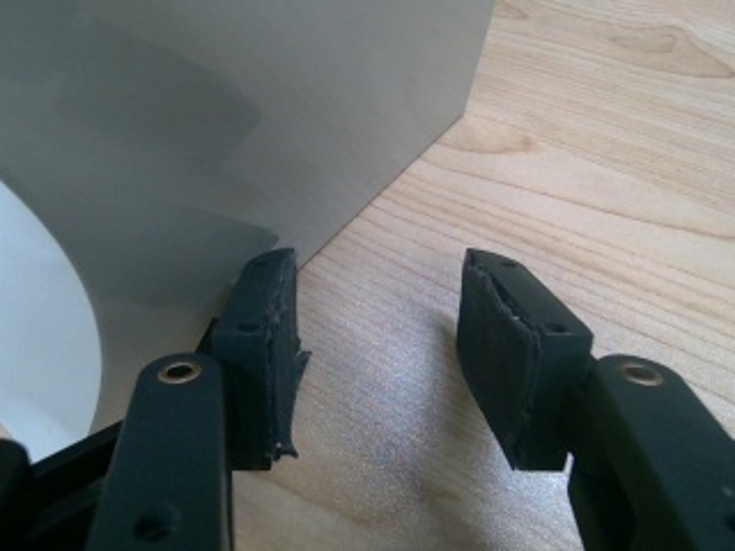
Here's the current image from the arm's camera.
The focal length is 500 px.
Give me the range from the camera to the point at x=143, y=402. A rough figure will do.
0.06 m
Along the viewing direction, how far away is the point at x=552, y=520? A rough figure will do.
0.10 m
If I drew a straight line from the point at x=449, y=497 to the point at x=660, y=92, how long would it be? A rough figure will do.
0.14 m
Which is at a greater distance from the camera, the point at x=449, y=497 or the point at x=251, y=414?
the point at x=449, y=497
